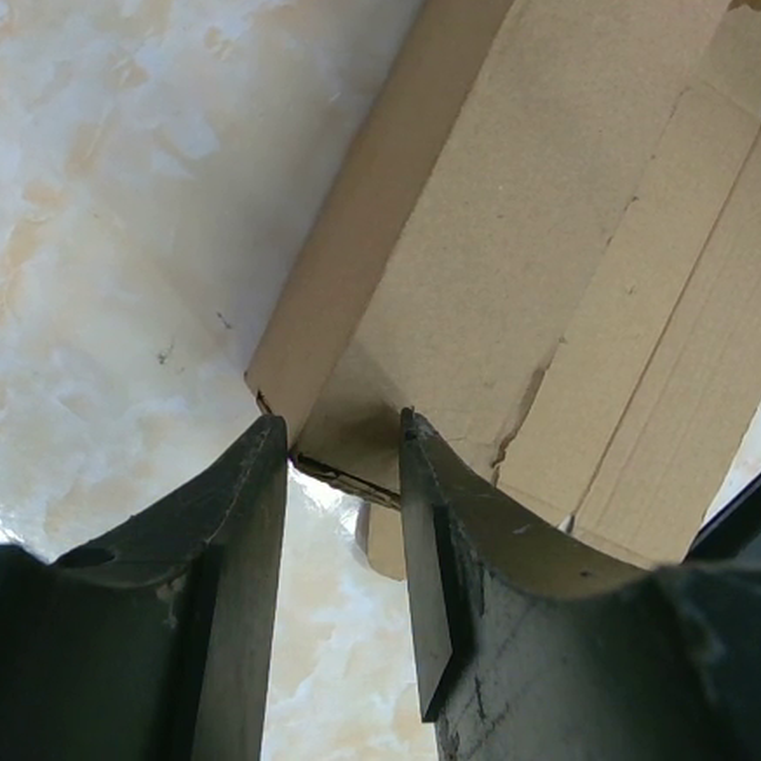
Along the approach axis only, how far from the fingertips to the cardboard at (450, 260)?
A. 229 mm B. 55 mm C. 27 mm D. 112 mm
C
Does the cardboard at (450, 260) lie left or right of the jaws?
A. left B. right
B
